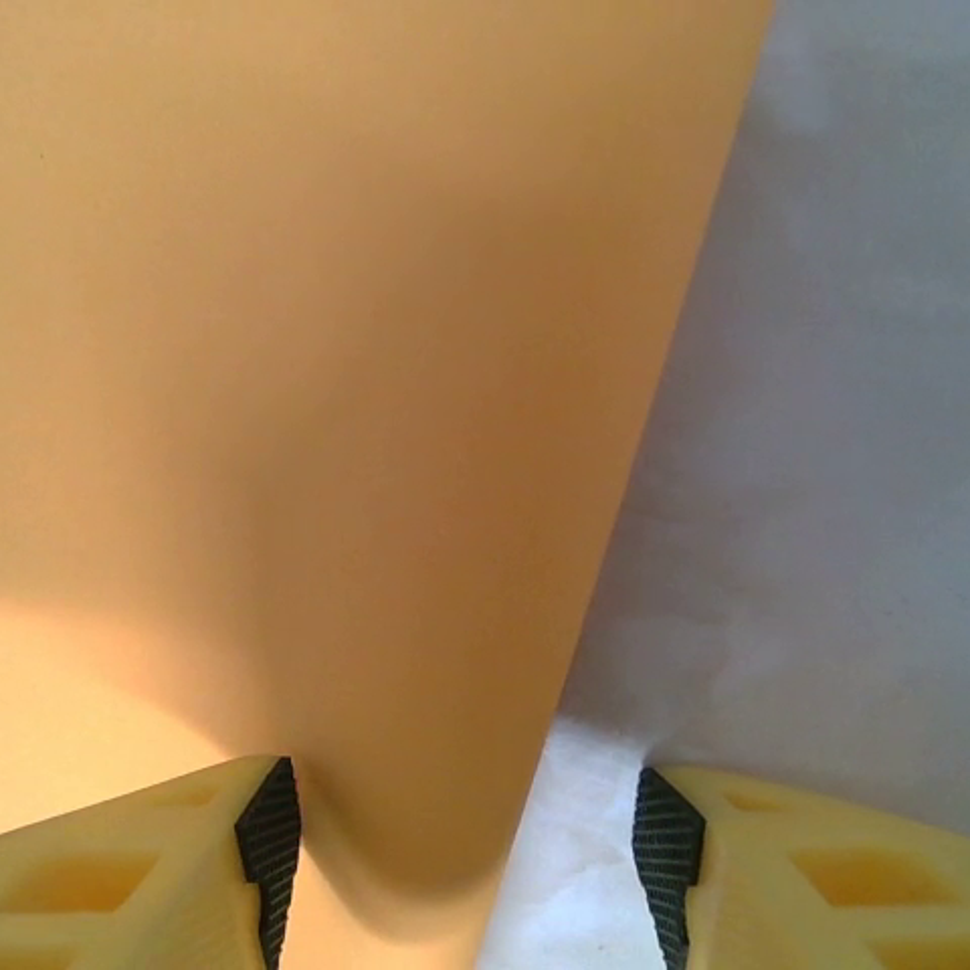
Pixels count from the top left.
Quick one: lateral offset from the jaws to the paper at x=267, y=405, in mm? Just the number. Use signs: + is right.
-23

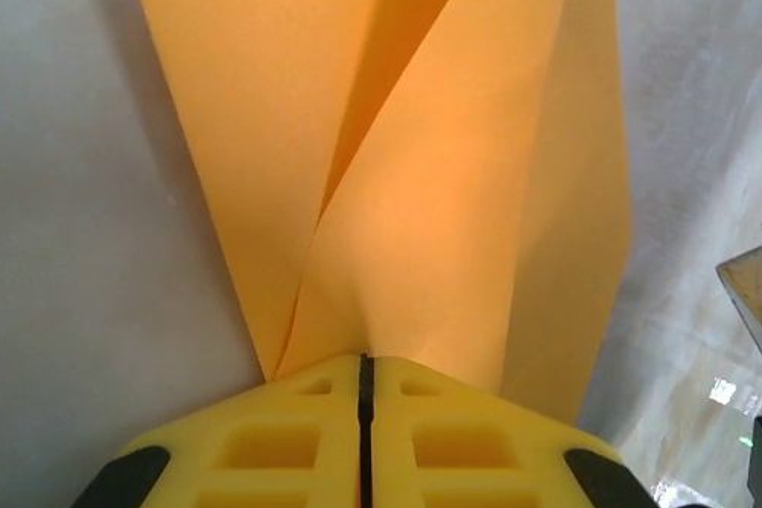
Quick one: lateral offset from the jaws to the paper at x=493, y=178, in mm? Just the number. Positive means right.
+22

